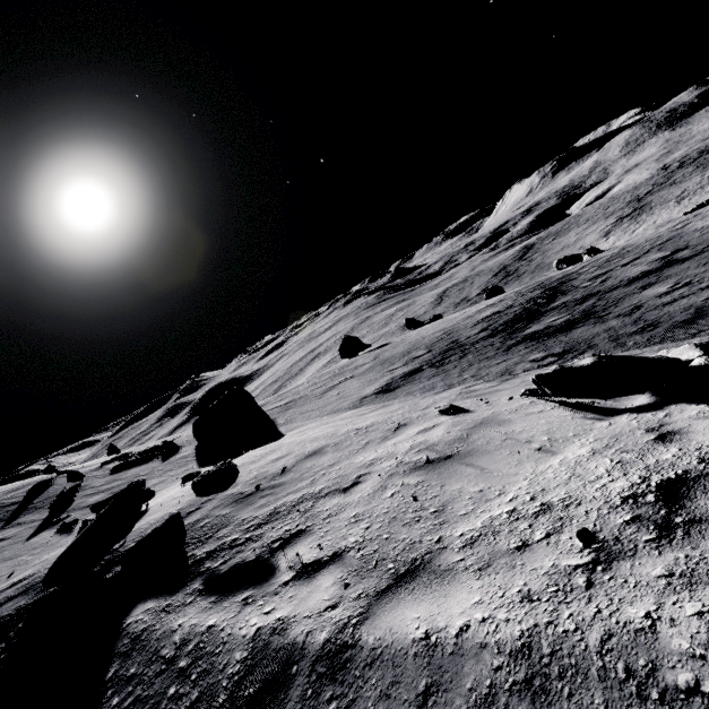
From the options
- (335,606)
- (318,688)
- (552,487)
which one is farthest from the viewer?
(552,487)

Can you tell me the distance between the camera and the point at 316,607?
10.4 ft

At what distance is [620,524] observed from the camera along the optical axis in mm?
2634

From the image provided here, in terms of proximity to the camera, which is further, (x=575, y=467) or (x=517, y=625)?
(x=575, y=467)

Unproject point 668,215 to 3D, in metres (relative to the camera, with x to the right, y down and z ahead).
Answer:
(37.53, -16.53, 42.95)

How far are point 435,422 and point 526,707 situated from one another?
240 inches

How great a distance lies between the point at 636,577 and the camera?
2.06 metres

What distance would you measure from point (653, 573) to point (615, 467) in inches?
73.6

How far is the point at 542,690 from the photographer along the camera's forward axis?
179 cm

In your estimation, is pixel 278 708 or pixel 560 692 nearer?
pixel 560 692

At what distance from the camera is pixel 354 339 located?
3459 centimetres

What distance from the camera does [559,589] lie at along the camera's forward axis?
7.25 ft

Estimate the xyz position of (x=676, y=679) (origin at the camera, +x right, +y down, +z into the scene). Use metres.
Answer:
(1.40, 1.41, 1.56)

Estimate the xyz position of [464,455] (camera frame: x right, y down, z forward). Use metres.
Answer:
(1.70, 1.56, 5.58)

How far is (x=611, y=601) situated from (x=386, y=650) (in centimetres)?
142

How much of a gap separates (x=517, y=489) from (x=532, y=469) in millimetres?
585

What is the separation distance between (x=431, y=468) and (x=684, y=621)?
12.4 feet

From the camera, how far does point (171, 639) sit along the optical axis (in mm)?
3659

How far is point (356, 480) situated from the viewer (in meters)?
6.09

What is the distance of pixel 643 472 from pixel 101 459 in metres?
28.0

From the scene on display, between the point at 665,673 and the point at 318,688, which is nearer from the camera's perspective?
the point at 665,673

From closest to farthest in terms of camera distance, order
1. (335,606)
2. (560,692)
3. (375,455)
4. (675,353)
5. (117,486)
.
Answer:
(560,692) → (335,606) → (675,353) → (375,455) → (117,486)

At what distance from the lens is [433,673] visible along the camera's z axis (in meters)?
2.14
